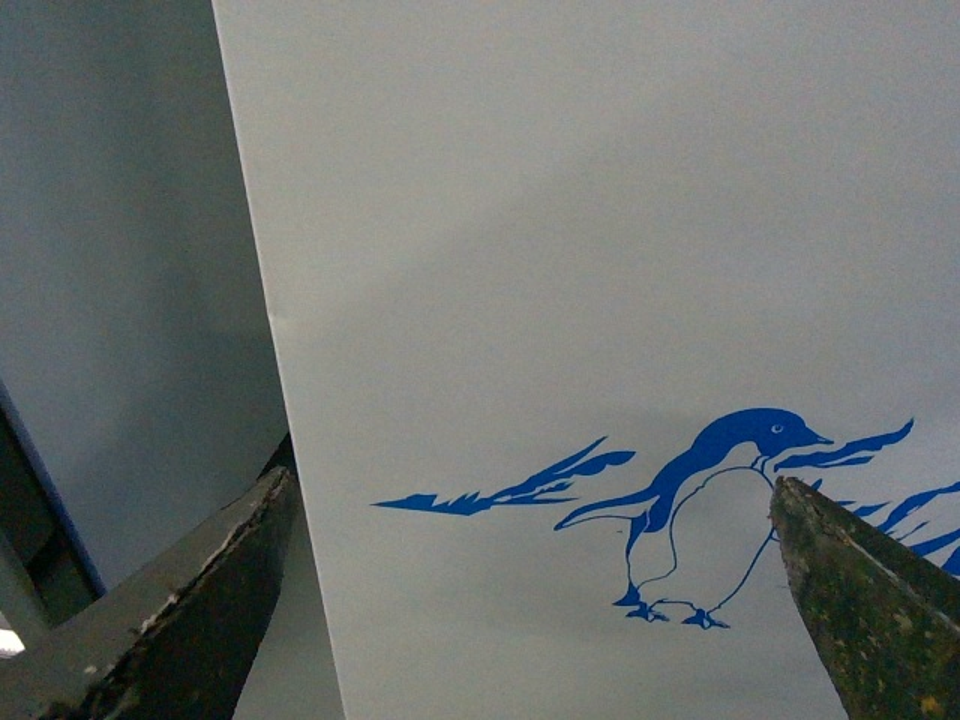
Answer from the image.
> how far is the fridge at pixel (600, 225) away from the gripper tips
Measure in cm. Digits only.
11.5
